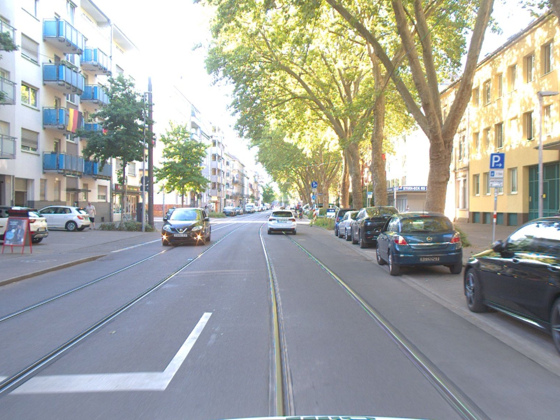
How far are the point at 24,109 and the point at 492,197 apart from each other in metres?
33.5

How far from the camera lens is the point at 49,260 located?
1629cm

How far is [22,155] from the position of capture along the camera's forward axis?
3469cm

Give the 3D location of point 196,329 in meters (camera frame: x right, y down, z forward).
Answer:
(-1.05, 1.44, 7.17)

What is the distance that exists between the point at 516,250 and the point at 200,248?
15906 millimetres

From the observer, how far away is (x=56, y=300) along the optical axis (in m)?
9.81

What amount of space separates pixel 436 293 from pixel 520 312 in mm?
3218

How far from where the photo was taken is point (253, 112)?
146ft

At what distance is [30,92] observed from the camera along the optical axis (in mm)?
36018

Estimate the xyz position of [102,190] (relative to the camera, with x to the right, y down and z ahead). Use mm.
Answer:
(-15315, -1586, 49391)

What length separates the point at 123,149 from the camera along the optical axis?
35.5 metres

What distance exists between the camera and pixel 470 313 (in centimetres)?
849

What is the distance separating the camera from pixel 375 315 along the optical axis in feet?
27.3

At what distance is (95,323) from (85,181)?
39.6 m

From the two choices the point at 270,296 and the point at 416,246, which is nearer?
the point at 270,296

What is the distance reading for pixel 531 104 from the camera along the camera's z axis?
119 feet

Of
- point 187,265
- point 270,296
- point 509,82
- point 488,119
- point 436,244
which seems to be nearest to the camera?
point 270,296

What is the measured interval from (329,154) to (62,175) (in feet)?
146

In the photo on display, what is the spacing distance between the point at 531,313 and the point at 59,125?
38.5 metres

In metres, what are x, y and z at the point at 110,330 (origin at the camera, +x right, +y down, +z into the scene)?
(-2.18, 1.48, 7.38)

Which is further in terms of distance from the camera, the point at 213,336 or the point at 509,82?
the point at 509,82

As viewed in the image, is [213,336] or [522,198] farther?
[522,198]

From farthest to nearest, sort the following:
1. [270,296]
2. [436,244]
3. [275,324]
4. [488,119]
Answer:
1. [488,119]
2. [436,244]
3. [270,296]
4. [275,324]
